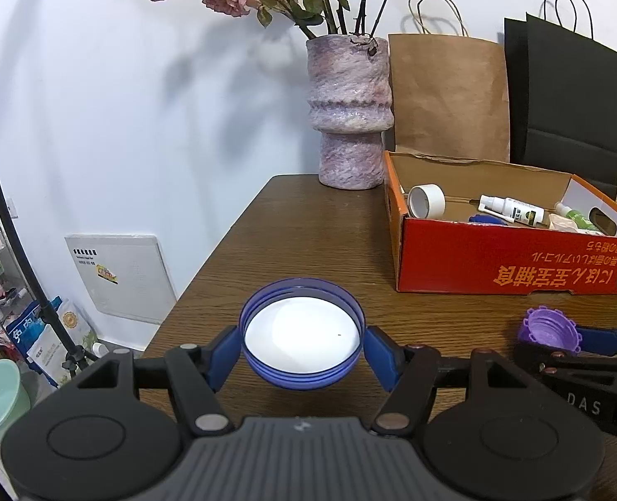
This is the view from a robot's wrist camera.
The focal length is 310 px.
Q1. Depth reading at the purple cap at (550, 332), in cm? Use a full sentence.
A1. Measured from the camera, the purple cap at (550, 332) is 17.9 cm away.

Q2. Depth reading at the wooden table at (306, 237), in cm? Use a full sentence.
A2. Measured from the camera, the wooden table at (306, 237) is 35.5 cm away.

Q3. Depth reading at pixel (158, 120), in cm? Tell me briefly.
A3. Measured from the camera, pixel (158, 120) is 58.0 cm away.

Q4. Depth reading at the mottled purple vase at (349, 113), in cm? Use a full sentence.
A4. Measured from the camera, the mottled purple vase at (349, 113) is 40.5 cm away.

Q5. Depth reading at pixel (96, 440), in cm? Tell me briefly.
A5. Measured from the camera, pixel (96, 440) is 4.3 cm away.

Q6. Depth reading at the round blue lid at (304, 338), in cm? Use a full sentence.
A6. Measured from the camera, the round blue lid at (304, 338) is 15.4 cm away.

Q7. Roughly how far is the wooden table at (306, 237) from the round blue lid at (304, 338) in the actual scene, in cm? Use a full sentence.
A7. The direct distance between the wooden table at (306, 237) and the round blue lid at (304, 338) works out to 21.0 cm.

